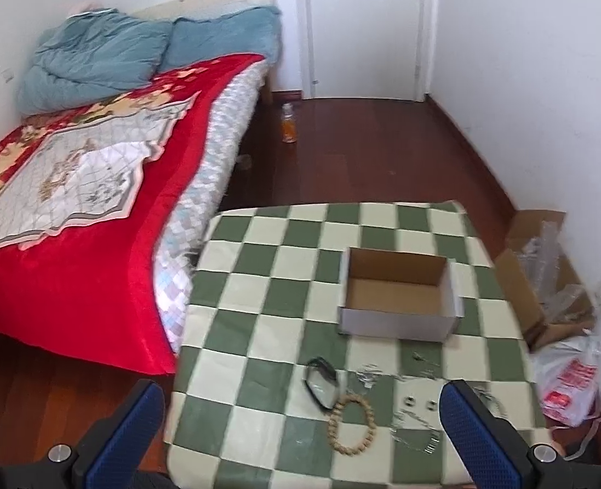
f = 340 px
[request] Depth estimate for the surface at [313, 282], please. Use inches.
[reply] about 23.4 in
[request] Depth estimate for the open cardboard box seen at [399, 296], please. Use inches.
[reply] about 22.1 in
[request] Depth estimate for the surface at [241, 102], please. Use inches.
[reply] about 50.4 in
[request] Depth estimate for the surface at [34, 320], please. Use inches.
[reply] about 26.4 in
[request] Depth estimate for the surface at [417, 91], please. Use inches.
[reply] about 93.2 in
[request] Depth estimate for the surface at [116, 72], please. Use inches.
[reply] about 60.6 in
